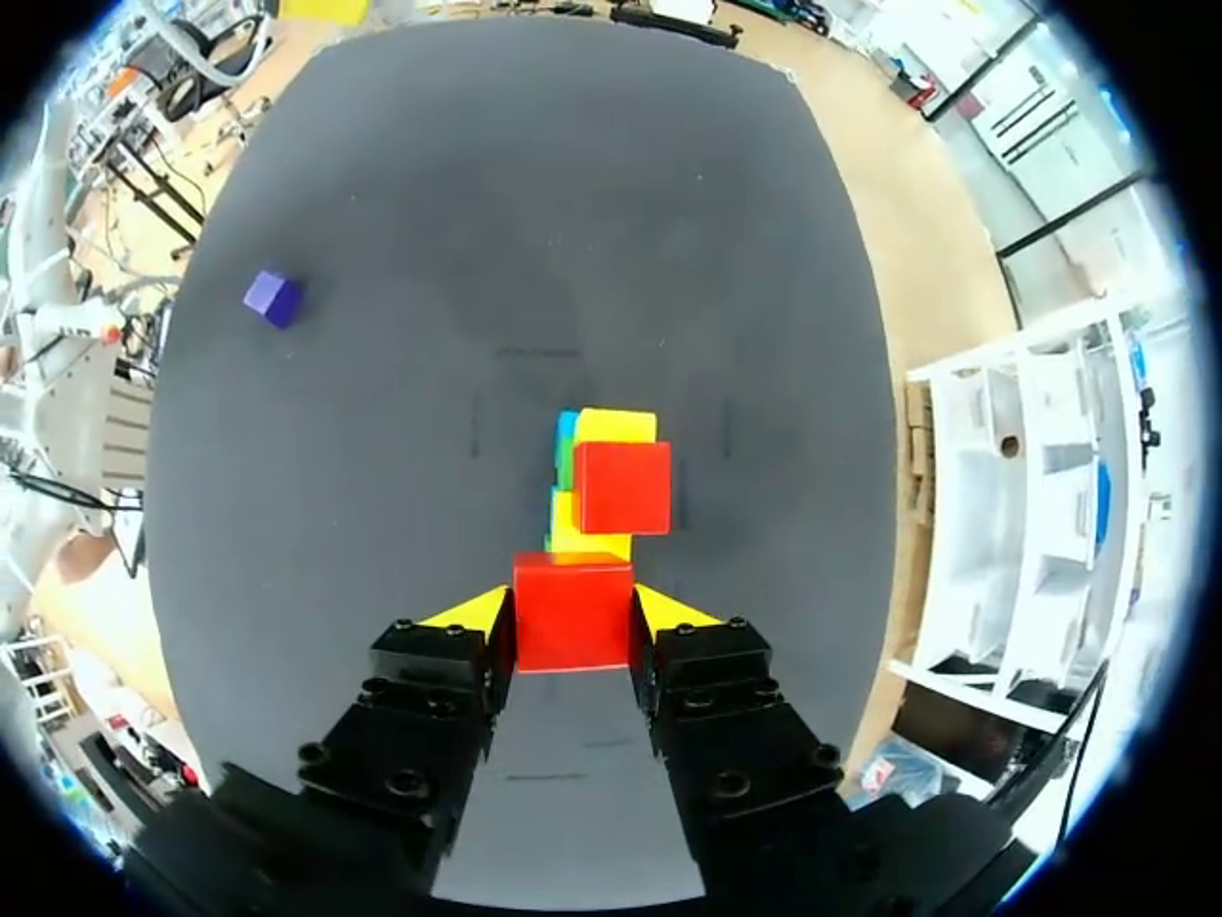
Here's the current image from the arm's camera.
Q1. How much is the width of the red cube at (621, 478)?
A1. around 30 millimetres

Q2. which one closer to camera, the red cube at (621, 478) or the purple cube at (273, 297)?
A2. the red cube

